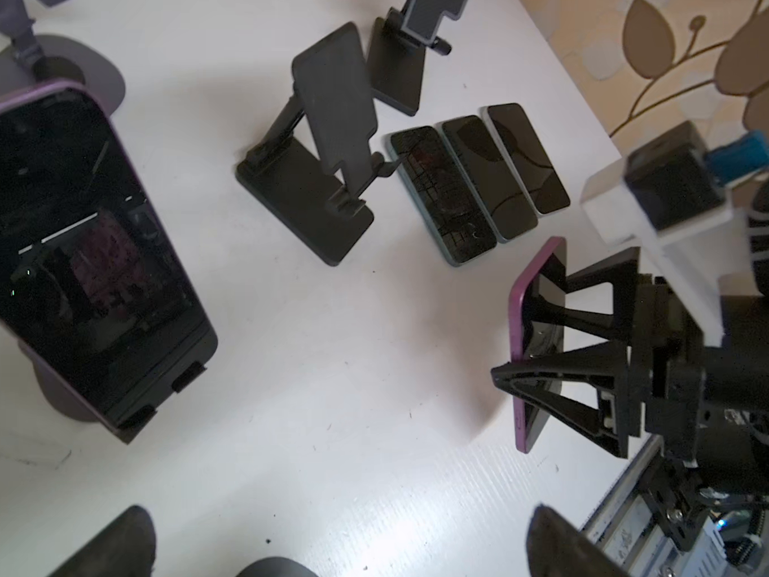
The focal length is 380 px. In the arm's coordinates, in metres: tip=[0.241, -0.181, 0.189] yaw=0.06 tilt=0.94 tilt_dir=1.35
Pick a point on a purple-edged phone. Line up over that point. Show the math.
Purple-edged phone: pixel (11, 185)
Spot straight below the gripper: (239, 508)
Error right in the image ≈ -0.106 m
Error up in the image ≈ 0.098 m
Image right, in the arm's axes = (cos(yaw), sin(yaw)) = (cos(0.06), sin(0.06)) = (0.998, 0.060)
Image up, in the arm's axes = (-sin(yaw), cos(yaw)) = (-0.060, 0.998)
Move = error right · image right + error up · image up = -0.106 · (0.998, 0.060) + 0.098 · (-0.060, 0.998) = (-0.112, 0.091) m
Target = tip + move = (0.241, -0.181) + (-0.112, 0.091) = (0.129, -0.090) m
Length of the move = √((-0.112)² + 0.091²) = 0.144 m
Lined up before the move (within 0.02 m)? 0.144 ≥ 0.02, so no
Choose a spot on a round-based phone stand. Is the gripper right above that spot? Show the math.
Round-based phone stand: pixel (70, 61)
Spot straight below the gripper: (239, 508)
Error right in the image ≈ -0.162 m
Error up in the image ≈ 0.294 m
Image right, in the arm's axes = (cos(yaw), sin(yaw)) = (cos(0.06), sin(0.06)) = (0.998, 0.060)
Image up, in the arm's axes = (-sin(yaw), cos(yaw)) = (-0.060, 0.998)
Move = error right · image right + error up · image up = -0.162 · (0.998, 0.060) + 0.294 · (-0.060, 0.998) = (-0.179, 0.284) m
Target = tip + move = (0.241, -0.181) + (-0.179, 0.284) = (0.062, 0.103) m
Length of the move = √((-0.179)² + 0.284²) = 0.336 m
Lined up (within 0.02 m)? 0.336 ≥ 0.02, so no
